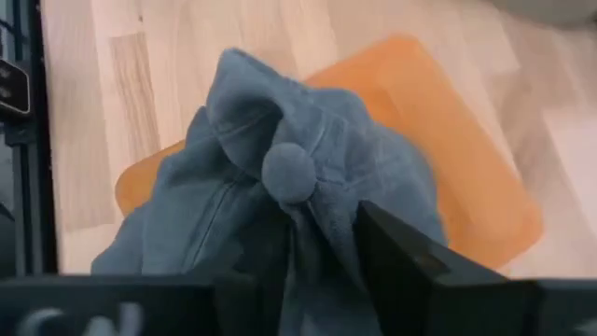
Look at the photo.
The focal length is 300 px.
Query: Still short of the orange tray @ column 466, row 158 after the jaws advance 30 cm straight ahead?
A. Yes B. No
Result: B. No
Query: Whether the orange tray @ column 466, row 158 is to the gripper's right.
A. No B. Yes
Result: B. Yes
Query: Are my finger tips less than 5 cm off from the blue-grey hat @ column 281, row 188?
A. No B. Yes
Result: B. Yes
